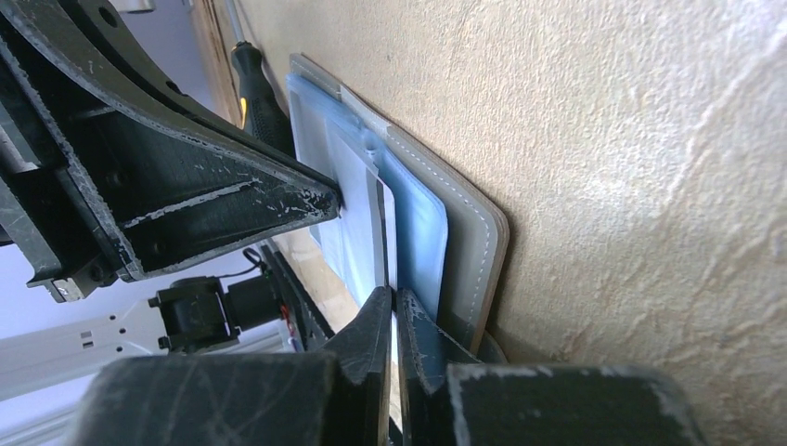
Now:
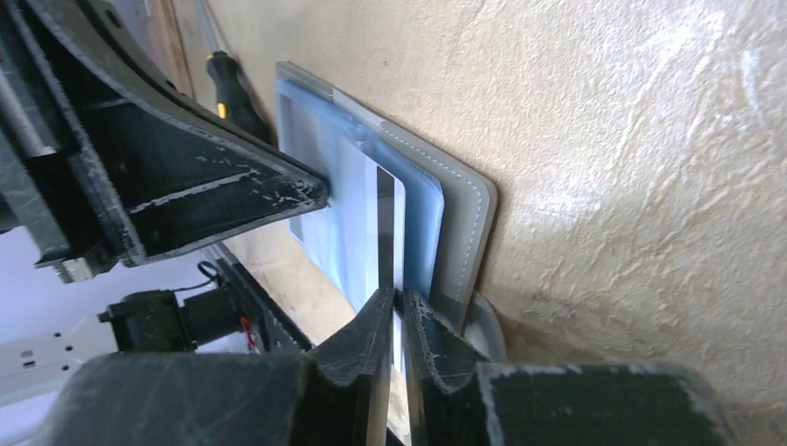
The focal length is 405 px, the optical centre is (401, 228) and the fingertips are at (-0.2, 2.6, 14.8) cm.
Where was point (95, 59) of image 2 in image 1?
[73, 66]
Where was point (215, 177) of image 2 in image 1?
[214, 187]
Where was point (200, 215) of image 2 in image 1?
[202, 226]
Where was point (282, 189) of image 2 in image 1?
[287, 198]
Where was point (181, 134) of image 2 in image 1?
[175, 142]
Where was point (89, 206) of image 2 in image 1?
[82, 221]
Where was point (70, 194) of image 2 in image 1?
[64, 208]
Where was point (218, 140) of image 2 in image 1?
[214, 148]
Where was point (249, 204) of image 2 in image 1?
[252, 215]
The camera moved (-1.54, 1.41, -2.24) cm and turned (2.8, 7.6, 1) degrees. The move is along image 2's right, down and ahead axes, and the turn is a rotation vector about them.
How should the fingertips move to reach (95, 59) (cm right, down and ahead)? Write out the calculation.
In image 1: (73, 66)
Lens distortion: small
Corrected for the turn = (73, 66) rotated by (-2.8, -7.6, -1) degrees = (-22, 76)
Disparity in x = -22 - 95 = -117 px
Pixels from centre = -22 - 401 = -423 px
Depth = (focal length × move right - pixels from centre × move ahead) / disparity = (405 × (-1.54) - (-423) × (-2.24)) / (-117) = (-623.7 - 947.52) / (-117) = -1571.22 / (-117) = 13.4 cm
Right of the camera ≈ -10.3 cm
Down from the camera ≈ -5.7 cm
Offset = (right, down, depth) - fingertips = (-10.3, -5.7, 13.4) - (-0.2, 2.6, 14.8) = (-10.1, -8.3, -1.4) cm
Between the fingers? no
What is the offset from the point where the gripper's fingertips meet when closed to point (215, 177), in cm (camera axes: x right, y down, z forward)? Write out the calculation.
In image 1: (214, 187)
Lens distortion: small
Corrected for the turn = (214, 187) rotated by (-2.8, -7.6, -1) degrees = (144, 209)
Disparity in x = 144 - 215 = -71 px
Pixels from centre = 144 - 401 = -257 px
Depth = (focal length × move right - pixels from centre × move ahead) / disparity = (405 × (-1.54) - (-257) × (-2.24)) / (-71) = (-623.7 - 575.68) / (-71) = -1199.38 / (-71) = 16.9 cm
Right of the camera = (x - centre x) × depth / focal length = (215 - 401) × 16.9 / 405 = -7.8 cm
Down from the camera = (y - centre y) × depth / focal length = (177 - 228) × 16.9 / 405 = -2.1 cm
Offset = (right, down, depth) - fingertips = (-7.8, -2.1, 16.9) - (-0.2, 2.6, 14.8) = (-7.6, -4.7, 2.1) cm
Between the fingers? no
